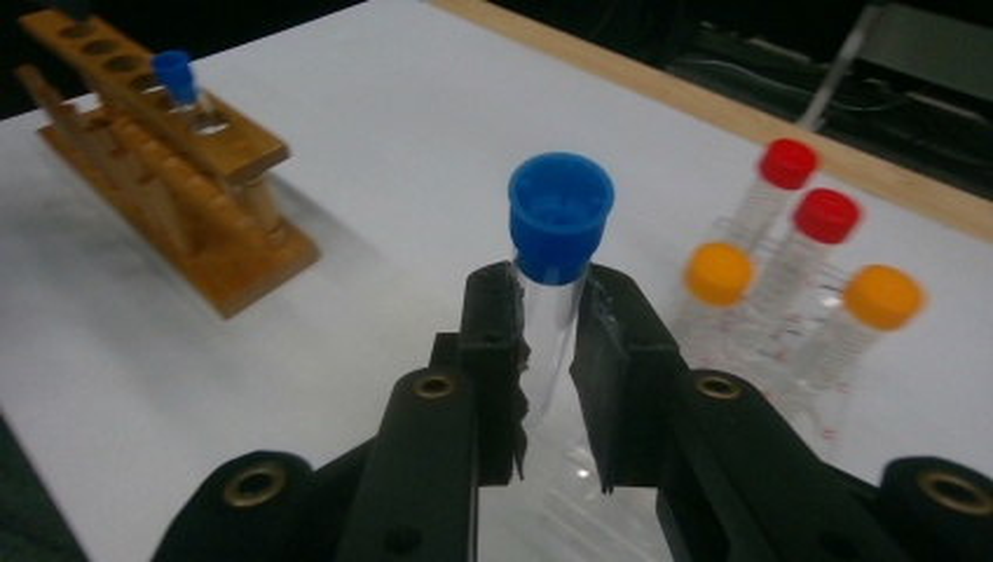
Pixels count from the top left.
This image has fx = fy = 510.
Prompt: If the blue-capped tube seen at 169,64 were slid straight up to the top edge of the photo, would it still be in the left half?
Response: yes

Prompt: If the blue-capped tube tows the orange cap seen at 884,296 behind it, which way is the pair heading in the image, right or left?
Response: left

Prompt: First claim: the blue-capped tube is closer to the camera than the orange cap seen at 884,296. Second claim: the orange cap seen at 884,296 is closer to the camera than the blue-capped tube. Which should be accepted, the first claim or the second claim?
Response: the second claim

Prompt: If a hand at the photo's centre reaches for the orange cap seen at 884,296, does it go left or right?
Response: right

